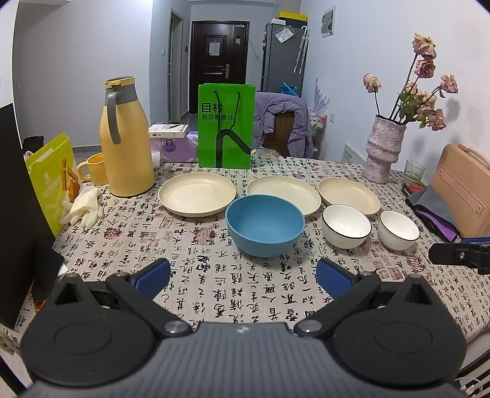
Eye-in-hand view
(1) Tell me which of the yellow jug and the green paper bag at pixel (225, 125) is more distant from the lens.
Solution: The green paper bag.
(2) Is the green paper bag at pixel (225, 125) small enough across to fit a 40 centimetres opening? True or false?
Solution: True.
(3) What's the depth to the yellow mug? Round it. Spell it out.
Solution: Sixty-one centimetres.
